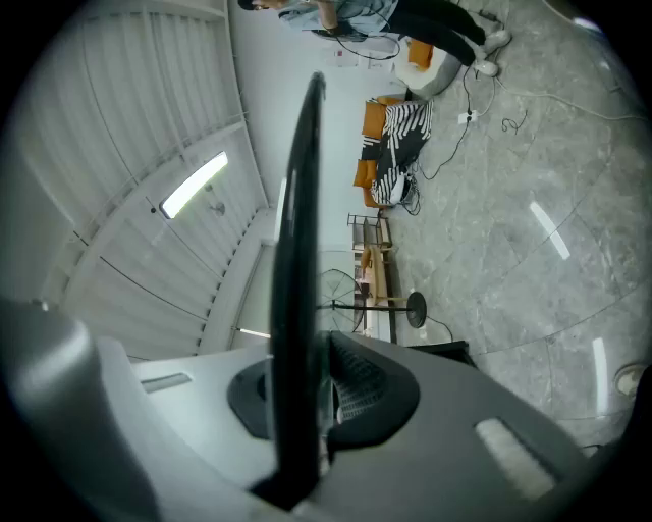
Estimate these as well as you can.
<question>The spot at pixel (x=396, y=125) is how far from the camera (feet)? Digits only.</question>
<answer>5.0</answer>
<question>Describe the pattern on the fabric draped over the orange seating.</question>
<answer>It has black and white zebra-like stripes.</answer>
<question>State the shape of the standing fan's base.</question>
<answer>Round, like a disc</answer>
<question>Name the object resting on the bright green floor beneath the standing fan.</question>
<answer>The floor is grey, not green; the fan's base rests on it</answer>
